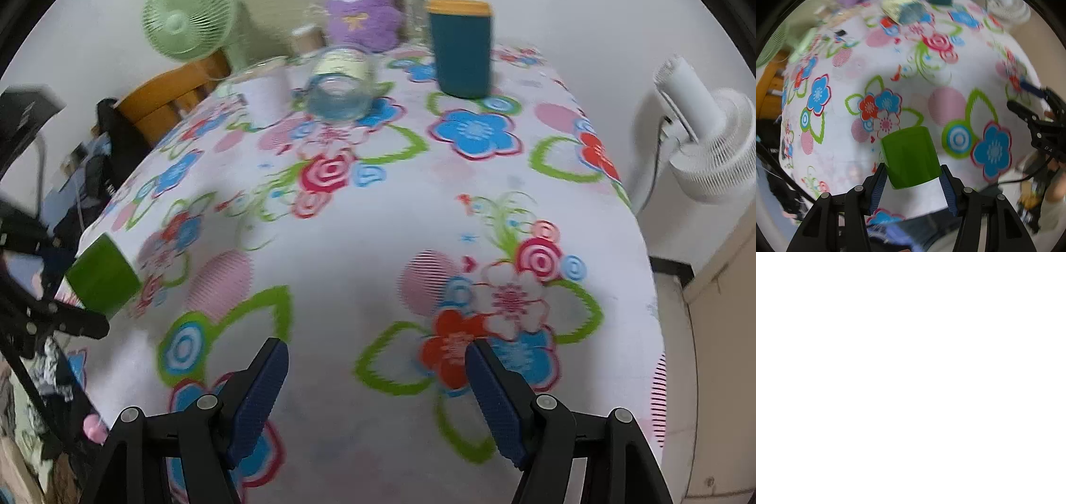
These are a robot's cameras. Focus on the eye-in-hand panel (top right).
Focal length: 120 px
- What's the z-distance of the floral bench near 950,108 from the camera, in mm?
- Roughly 159 mm.
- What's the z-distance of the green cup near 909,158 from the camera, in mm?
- Roughly 93 mm.
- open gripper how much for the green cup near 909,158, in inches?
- It measures about 1.8 in.
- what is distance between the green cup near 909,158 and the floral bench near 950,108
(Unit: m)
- That's roughly 0.103 m.
